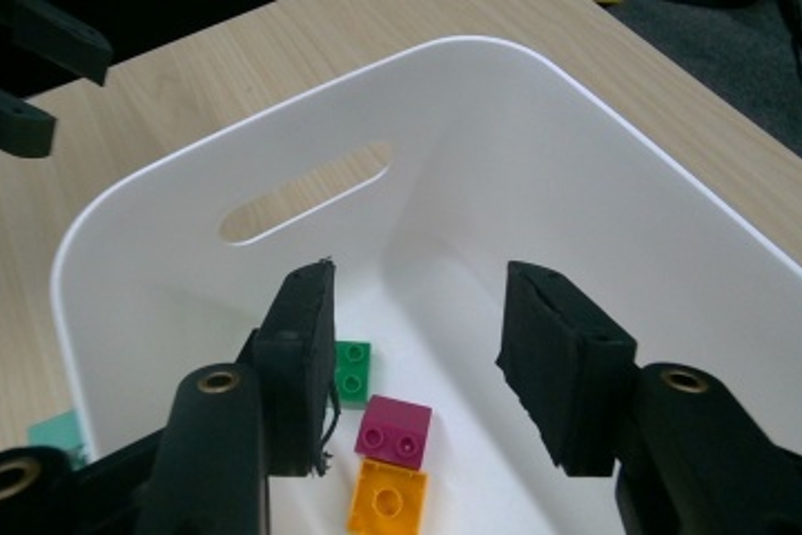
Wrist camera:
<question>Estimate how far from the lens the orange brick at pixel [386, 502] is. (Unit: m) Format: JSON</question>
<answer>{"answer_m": 0.220}</answer>
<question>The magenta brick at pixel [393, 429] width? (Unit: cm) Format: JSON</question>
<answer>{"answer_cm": 3.1}</answer>
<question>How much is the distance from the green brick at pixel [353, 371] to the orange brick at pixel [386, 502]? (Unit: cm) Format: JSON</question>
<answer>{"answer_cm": 6.3}</answer>
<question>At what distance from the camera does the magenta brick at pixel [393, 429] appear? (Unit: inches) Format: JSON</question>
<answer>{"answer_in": 8.9}</answer>
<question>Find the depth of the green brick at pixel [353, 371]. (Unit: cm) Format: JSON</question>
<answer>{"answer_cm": 24.7}</answer>
